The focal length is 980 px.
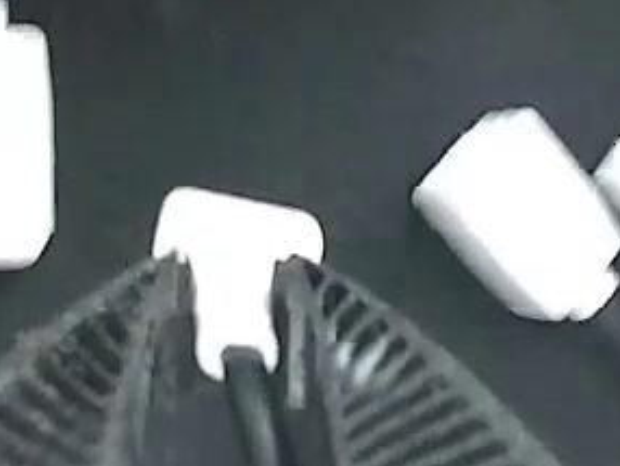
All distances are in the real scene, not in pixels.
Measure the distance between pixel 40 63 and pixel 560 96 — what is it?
0.482 ft

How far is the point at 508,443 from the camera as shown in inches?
3.63

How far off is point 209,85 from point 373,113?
0.149ft

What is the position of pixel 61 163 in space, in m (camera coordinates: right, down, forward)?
(-0.058, -0.016, 0.228)

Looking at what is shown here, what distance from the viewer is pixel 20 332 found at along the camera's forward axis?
22.5 cm

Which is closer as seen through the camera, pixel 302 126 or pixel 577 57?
pixel 302 126

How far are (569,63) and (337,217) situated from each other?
0.085 meters

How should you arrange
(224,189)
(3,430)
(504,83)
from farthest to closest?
(504,83) → (224,189) → (3,430)

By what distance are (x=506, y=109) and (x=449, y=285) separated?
2.03 inches

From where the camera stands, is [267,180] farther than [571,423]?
No

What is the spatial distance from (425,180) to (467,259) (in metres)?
0.025

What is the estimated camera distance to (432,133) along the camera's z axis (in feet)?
0.868

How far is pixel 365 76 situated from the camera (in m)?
0.257

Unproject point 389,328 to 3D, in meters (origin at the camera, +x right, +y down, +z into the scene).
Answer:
(0.008, 0.010, 0.107)

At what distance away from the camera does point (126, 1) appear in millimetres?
233

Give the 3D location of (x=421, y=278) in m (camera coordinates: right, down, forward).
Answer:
(0.029, 0.012, 0.263)

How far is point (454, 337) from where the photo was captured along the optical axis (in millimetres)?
266

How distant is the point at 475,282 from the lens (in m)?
0.269

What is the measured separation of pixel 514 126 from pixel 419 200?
3.1cm

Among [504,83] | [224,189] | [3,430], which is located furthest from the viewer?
[504,83]

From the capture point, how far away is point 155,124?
23.6cm

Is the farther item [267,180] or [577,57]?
[577,57]

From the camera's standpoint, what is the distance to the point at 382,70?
10.19 inches
